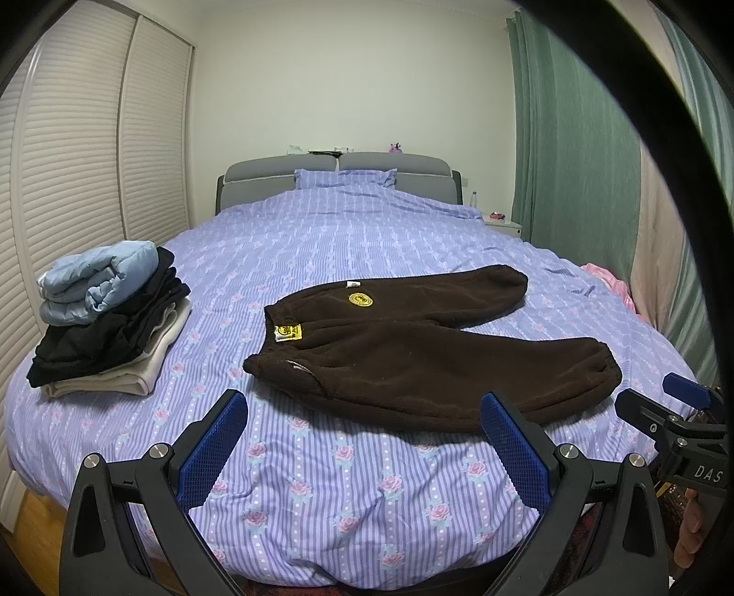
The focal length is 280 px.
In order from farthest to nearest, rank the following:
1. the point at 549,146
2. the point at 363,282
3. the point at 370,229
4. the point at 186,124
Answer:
the point at 186,124 → the point at 549,146 → the point at 370,229 → the point at 363,282

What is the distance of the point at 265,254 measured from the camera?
0.767 m

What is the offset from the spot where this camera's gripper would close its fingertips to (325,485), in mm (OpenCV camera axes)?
(-38, 144, 119)

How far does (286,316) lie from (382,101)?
2237mm

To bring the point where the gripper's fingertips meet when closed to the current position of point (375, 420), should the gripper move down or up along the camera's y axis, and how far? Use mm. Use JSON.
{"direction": "down", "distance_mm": 85}

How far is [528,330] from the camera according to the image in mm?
470

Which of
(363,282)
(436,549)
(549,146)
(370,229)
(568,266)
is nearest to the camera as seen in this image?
(436,549)

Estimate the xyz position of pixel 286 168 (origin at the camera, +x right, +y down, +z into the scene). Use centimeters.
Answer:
(-56.1, -105.4, 183.5)

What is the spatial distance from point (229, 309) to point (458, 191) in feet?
6.517

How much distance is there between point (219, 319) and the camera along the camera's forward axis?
479mm

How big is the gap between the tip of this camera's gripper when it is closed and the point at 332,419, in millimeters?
215

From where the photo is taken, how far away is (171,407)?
11.81 inches

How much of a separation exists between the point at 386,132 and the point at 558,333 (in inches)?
84.08

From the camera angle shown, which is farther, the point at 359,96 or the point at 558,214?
the point at 359,96

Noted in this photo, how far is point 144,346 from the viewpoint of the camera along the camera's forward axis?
31.1 centimetres

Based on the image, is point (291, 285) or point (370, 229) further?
point (370, 229)

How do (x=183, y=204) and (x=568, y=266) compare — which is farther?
(x=183, y=204)

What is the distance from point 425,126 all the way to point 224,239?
73.98 inches

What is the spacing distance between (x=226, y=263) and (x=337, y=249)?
32.4 cm

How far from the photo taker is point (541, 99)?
133.2 cm

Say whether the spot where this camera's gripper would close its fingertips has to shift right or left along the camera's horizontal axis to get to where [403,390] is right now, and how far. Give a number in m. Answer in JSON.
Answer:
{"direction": "right", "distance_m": 0.047}

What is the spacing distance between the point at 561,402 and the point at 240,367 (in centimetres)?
44.1

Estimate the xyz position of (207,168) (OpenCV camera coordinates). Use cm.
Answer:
(-136.7, -125.0, 197.6)

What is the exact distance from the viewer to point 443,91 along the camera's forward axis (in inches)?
70.03

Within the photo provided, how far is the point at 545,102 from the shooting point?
1.304 metres

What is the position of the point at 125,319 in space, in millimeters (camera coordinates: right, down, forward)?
(-333, 12, 292)

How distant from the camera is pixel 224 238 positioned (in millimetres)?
1012
